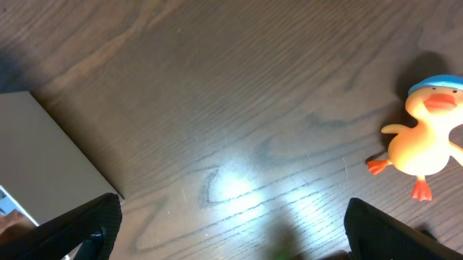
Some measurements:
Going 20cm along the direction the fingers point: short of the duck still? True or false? False.
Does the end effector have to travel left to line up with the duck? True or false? False.
